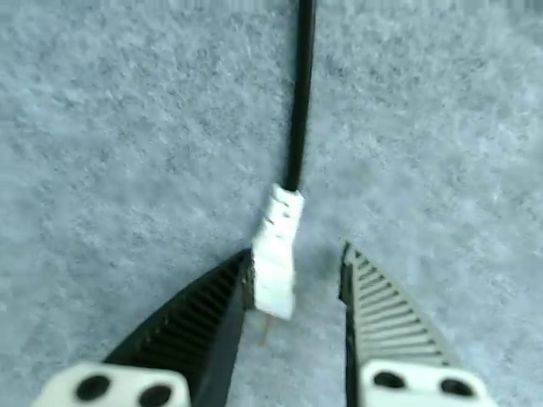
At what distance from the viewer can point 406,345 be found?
8.4cm

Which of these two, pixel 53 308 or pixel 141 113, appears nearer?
pixel 141 113

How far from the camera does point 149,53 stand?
0.309 ft

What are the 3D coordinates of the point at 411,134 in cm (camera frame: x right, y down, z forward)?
(3.8, -1.9, 10.4)

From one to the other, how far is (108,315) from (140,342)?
5.3cm

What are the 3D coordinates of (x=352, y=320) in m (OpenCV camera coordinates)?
(0.019, 0.028, 0.092)

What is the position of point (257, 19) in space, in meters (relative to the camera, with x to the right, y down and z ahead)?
(-0.003, -0.043, 0.091)

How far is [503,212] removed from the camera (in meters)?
0.115

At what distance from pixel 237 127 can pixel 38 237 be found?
0.071m

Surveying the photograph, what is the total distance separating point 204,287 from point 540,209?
0.333 feet

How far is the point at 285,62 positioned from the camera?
0.095 metres

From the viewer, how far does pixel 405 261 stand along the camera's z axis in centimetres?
12.2

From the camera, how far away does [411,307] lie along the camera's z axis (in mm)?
95

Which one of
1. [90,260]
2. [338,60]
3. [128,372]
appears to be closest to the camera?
[128,372]

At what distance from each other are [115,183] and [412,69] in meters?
0.086

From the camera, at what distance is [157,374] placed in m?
0.074

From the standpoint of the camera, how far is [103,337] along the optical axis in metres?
0.136

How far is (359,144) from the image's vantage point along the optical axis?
0.105m

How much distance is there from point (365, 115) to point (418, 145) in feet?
0.058

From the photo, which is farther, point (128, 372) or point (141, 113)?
point (141, 113)

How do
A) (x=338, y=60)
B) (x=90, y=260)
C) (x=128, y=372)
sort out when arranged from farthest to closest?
(x=90, y=260), (x=338, y=60), (x=128, y=372)

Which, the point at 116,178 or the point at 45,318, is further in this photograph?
the point at 45,318

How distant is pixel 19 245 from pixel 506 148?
0.478 feet
